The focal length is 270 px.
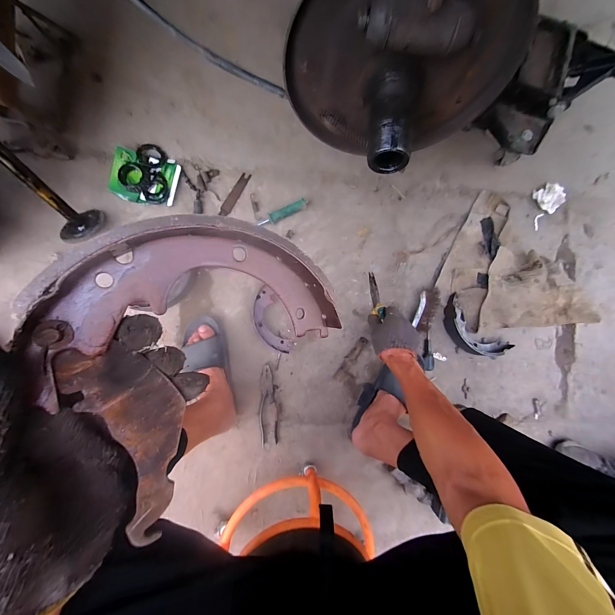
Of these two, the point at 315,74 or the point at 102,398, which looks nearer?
the point at 102,398

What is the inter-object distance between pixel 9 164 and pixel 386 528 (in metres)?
1.13

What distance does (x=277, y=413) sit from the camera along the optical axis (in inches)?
26.96

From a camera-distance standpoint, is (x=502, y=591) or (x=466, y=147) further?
(x=466, y=147)

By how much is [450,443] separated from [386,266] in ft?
1.50

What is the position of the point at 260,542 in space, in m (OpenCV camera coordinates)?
(-0.086, 0.431, 0.493)

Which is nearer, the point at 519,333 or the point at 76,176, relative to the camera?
the point at 76,176

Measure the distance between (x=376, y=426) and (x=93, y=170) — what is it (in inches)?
35.33

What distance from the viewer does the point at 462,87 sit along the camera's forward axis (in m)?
0.30

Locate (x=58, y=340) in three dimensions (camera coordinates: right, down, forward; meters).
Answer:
(-0.130, 0.017, 0.140)

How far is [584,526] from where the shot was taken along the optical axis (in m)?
0.28

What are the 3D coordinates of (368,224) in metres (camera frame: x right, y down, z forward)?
(0.161, -0.221, 0.712)

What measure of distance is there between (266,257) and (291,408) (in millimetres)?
570

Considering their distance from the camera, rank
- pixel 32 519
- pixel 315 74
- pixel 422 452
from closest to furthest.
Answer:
pixel 32 519 → pixel 315 74 → pixel 422 452

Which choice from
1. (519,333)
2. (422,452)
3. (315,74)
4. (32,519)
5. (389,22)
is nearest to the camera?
(32,519)

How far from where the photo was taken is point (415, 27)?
214mm

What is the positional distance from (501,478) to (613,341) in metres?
0.77

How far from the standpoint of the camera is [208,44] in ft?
2.22

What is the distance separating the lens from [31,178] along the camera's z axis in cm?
51.2

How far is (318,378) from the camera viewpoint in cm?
70.2

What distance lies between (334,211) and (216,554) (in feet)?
2.29

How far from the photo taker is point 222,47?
680 millimetres

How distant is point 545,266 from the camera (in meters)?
0.68
